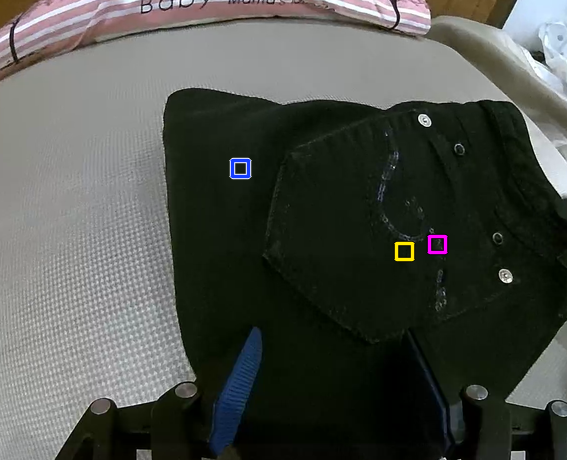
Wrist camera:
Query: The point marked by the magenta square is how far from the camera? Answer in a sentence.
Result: The distance from the camera to the point marked by the magenta square comes out to 0.147 m.
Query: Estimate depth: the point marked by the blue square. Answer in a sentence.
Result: The point marked by the blue square lies at roughly 0.147 m from the camera.
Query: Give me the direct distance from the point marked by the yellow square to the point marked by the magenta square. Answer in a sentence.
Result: The real-world distance between the point marked by the yellow square and the point marked by the magenta square is approximately 0.022 m.
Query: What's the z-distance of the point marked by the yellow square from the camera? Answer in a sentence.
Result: From where the picture was taken, the point marked by the yellow square is about 0.143 m away.
